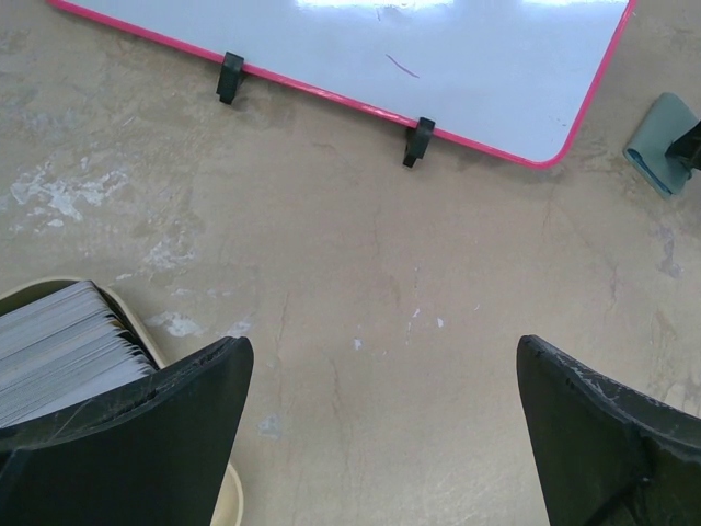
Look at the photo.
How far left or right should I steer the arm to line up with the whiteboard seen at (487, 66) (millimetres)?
Just about 70 millimetres right.

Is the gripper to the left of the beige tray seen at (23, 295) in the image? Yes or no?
no

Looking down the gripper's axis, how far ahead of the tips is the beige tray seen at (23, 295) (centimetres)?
Roughly 8.1 centimetres ahead of the tips.

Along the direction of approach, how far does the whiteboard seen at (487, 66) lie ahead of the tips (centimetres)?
The whiteboard seen at (487, 66): 27.7 centimetres.

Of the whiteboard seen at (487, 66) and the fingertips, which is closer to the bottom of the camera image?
The fingertips are closer to the bottom edge than the whiteboard seen at (487, 66).

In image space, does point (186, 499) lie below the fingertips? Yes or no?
Yes.

